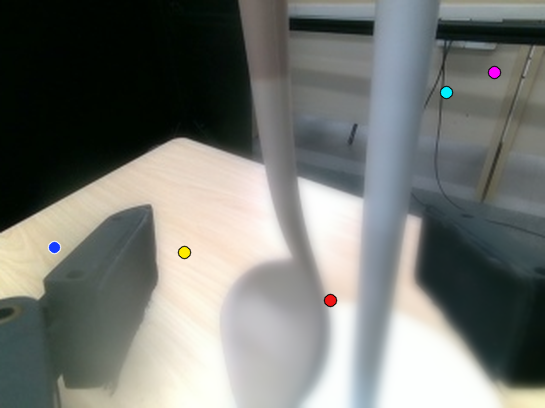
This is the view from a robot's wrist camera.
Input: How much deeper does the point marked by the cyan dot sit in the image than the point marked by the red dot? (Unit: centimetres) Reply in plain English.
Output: It's 93.5 centimetres farther away.
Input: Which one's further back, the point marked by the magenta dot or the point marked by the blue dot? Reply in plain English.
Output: I think the point marked by the magenta dot.
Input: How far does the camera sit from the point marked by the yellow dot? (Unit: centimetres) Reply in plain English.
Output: The depth is 47.8 centimetres.
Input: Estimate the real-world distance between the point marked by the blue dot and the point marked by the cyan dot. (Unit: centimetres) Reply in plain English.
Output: Close to 132.1 centimetres.
